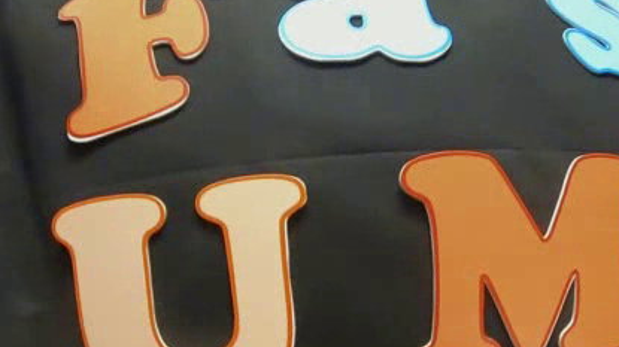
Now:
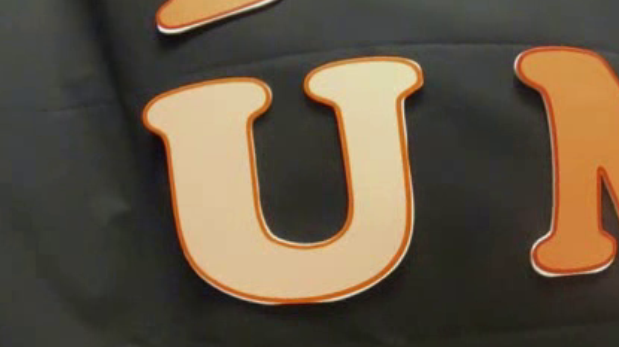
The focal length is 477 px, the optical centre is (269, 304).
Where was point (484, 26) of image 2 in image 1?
[376, 131]
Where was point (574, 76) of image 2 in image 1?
[461, 184]
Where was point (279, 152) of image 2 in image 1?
[173, 268]
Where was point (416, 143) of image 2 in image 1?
[299, 260]
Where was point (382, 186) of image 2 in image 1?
[265, 305]
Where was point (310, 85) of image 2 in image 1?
[201, 204]
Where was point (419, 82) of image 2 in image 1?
[303, 200]
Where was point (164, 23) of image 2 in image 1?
[74, 130]
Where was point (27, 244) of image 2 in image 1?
out of view
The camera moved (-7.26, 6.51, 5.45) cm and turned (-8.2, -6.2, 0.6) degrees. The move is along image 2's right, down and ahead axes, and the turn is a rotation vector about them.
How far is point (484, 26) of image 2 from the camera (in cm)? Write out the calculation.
Same point in image 1: (376, 131)
Lens distortion: too large to triangulate
Estimated depth ≈ 45.6 cm
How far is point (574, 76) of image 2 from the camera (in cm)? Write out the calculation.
Same point in image 1: (461, 184)
Lens distortion: too large to triangulate
Estimated depth ≈ 44.9 cm
